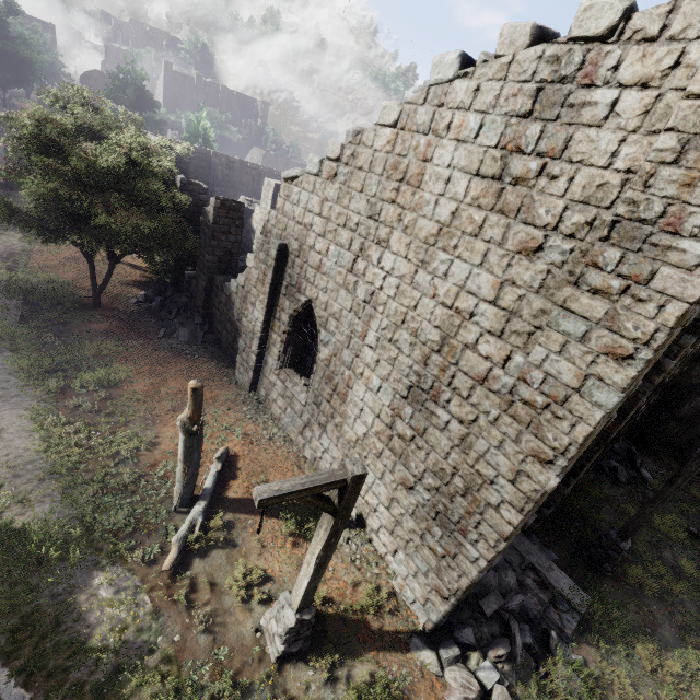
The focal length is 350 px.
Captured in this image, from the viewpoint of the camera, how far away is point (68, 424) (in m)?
9.98

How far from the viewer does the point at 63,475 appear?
8.67m

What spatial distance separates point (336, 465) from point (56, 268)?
18797 millimetres

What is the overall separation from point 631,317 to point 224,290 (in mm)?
13977

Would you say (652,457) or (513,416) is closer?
(513,416)

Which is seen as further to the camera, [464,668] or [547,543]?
[547,543]

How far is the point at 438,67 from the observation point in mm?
6609

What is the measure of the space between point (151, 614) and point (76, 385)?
26.3 ft

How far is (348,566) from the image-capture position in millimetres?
8586

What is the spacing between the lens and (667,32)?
4.28 metres

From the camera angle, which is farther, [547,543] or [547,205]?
[547,543]

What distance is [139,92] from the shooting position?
34.2 m

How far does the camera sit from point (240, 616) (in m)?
7.08

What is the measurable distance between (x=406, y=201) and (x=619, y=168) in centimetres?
381

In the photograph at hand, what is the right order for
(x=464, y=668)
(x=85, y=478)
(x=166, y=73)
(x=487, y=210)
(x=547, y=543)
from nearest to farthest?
(x=487, y=210)
(x=464, y=668)
(x=85, y=478)
(x=547, y=543)
(x=166, y=73)

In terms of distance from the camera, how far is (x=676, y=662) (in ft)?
28.0

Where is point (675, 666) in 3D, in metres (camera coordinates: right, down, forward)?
(7.92, 7.70, 8.52)

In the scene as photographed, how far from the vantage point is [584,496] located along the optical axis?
1426 centimetres

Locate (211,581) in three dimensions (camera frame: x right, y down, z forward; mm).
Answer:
(-2966, 4960, 7504)

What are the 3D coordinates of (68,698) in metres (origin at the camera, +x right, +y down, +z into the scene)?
(-4.43, 5.48, 5.50)

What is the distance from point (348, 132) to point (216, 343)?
1100 cm

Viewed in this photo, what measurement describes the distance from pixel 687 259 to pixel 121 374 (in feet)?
49.1

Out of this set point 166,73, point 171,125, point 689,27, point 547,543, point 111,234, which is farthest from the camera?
point 166,73
